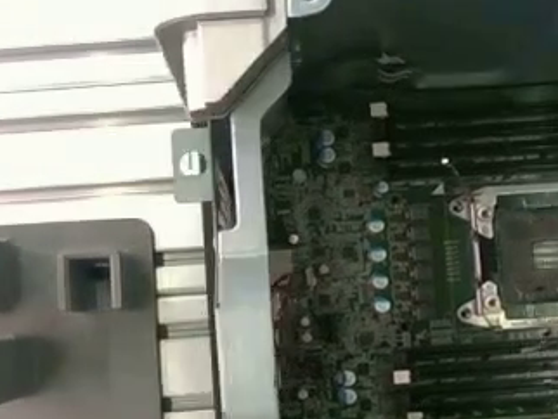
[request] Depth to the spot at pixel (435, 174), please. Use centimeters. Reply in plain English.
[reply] Looking through the camera, the spot at pixel (435, 174) is about 36.8 centimeters away.
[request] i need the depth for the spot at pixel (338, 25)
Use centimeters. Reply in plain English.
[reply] From where the picture was taken, the spot at pixel (338, 25) is about 27.7 centimeters away.
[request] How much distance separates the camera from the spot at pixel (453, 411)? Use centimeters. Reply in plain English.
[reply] Relative to the camera, the spot at pixel (453, 411) sits at a depth of 34.8 centimeters.
